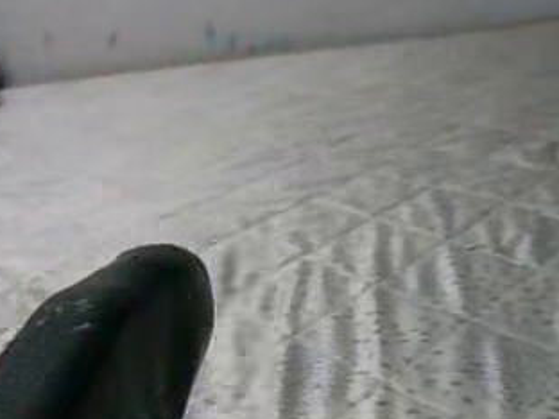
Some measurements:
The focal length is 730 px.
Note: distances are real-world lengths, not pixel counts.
Point [248, 221] from point [58, 224], distance? -> 22.8 cm
what is distance of point [248, 221] to the camera -> 78.6 cm
the depth at point [18, 226]? -> 88.1 cm
